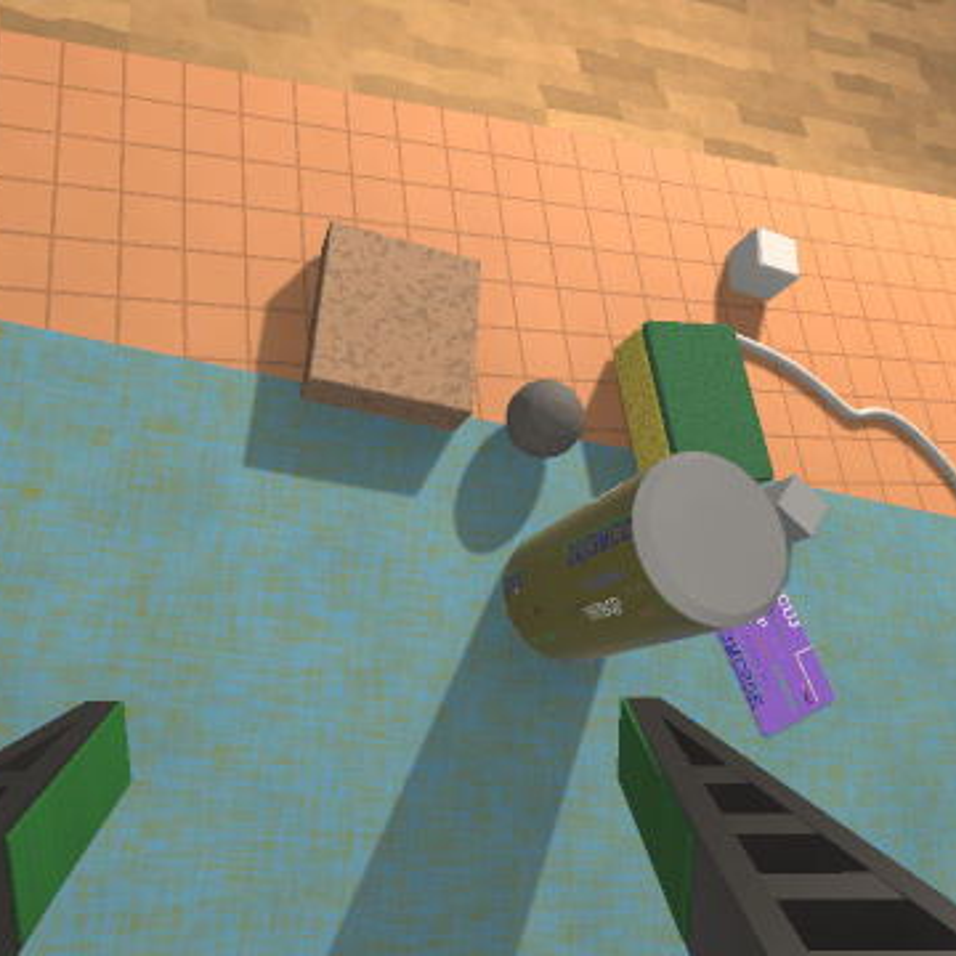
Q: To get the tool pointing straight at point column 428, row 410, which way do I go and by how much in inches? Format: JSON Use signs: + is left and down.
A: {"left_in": -0.2, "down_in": -0.7}
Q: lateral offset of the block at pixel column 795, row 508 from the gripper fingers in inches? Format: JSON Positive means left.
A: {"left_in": -8.0}
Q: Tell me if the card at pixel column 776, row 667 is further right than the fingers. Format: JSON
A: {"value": true}
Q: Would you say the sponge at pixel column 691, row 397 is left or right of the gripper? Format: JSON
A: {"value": "right"}
